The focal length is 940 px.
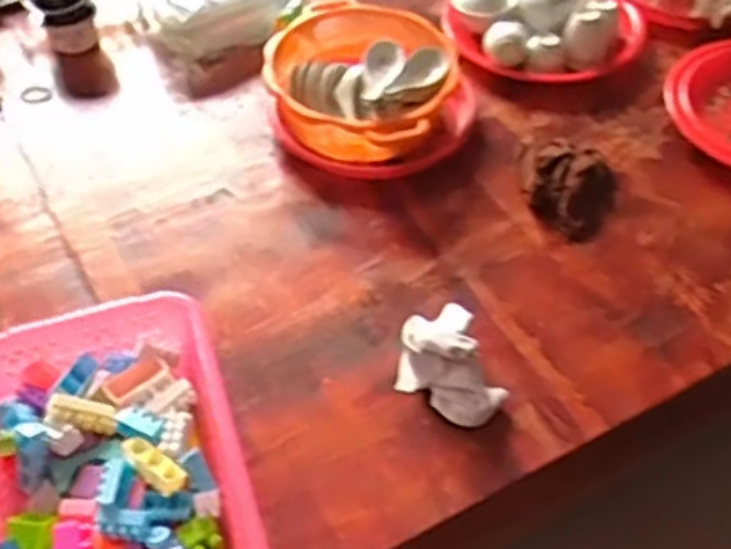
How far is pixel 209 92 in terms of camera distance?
3.925ft

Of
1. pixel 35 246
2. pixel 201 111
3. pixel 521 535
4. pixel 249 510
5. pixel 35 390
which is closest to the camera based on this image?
pixel 249 510

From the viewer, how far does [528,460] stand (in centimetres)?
82.9

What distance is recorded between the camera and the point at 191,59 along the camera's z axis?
1178mm

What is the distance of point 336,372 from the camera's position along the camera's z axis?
894 mm

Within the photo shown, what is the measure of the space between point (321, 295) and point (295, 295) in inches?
1.03

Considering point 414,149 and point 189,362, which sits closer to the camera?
point 189,362

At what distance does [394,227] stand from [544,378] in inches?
9.23

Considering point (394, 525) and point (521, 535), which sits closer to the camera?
point (394, 525)

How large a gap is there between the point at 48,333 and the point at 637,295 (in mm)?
567

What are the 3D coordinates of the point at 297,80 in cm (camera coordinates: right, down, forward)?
(-7.9, -22.7, 110.6)

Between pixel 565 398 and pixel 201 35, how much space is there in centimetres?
63.6

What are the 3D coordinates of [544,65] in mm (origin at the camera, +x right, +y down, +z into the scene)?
(220, -255, 1140)

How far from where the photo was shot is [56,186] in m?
1.073

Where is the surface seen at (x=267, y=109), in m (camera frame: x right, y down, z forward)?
(-0.115, -0.195, 1.121)

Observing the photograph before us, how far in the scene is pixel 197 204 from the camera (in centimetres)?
104.2

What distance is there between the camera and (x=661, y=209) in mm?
1018

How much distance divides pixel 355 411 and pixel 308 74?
43.8 cm

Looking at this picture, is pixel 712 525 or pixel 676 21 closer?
pixel 676 21

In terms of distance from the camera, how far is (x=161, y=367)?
84.2 centimetres

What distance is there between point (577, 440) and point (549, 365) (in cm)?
8.4

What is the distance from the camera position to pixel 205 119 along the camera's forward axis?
3.686ft

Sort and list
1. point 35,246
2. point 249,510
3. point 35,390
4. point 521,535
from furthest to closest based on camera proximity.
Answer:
point 521,535
point 35,246
point 35,390
point 249,510
